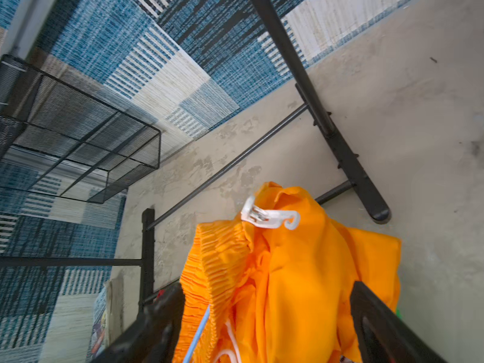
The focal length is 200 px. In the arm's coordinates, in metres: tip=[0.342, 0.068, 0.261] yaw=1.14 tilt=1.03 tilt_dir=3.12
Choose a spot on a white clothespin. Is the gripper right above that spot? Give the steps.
White clothespin: at (264, 218)
Going straight down, the gripper lands at: (325, 292)
Gap right in the image ~ -0.037 m
Gap up in the image ~ 0.051 m
Image right, in the arm's axes = (cos(yaw), sin(yaw)) = (cos(1.14), sin(1.14)) = (0.418, 0.909)
Image up, in the arm's axes = (-sin(yaw), cos(yaw)) = (-0.909, 0.418)
Move = gap right * image right + gap up * image up = -0.037 * (0.418, 0.909) + 0.051 * (-0.909, 0.418) = (-0.062, -0.012) m
Goal = tip + move = (0.342, 0.068) + (-0.062, -0.012) = (0.280, 0.056) m
Distance to move = sqrt((-0.062)**2 + (-0.012)**2) = 0.063 m
Lined up (within 0.02 m)? 0.063 >= 0.02, so no
